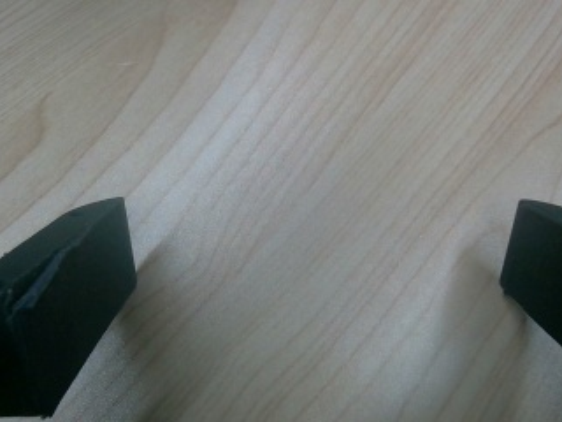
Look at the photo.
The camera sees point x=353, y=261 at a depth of 0.121 m.
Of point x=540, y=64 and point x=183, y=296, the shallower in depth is point x=183, y=296.
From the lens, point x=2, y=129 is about 0.139 m away.
